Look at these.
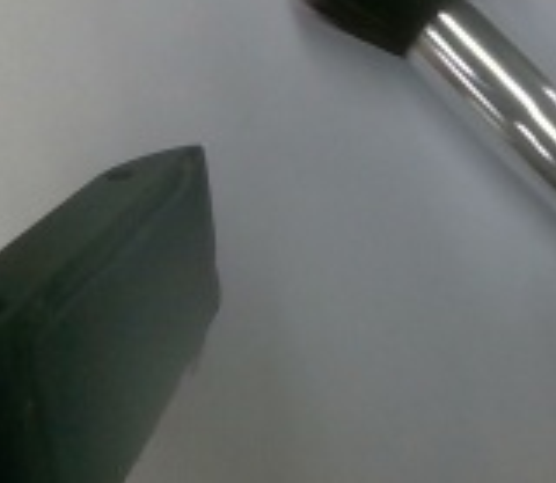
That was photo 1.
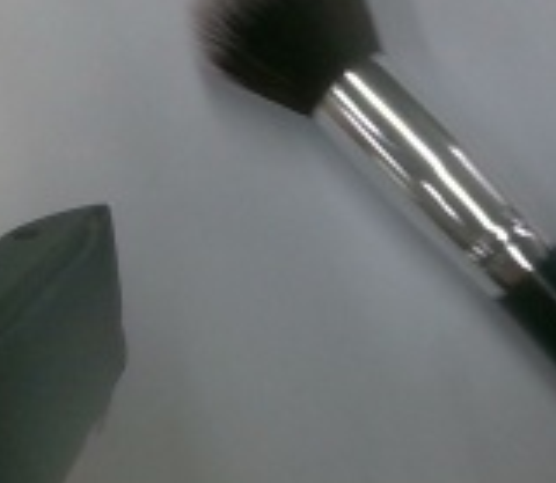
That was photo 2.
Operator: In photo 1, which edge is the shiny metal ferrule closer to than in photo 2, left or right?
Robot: right
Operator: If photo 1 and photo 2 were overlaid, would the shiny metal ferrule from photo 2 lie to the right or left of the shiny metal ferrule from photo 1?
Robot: left
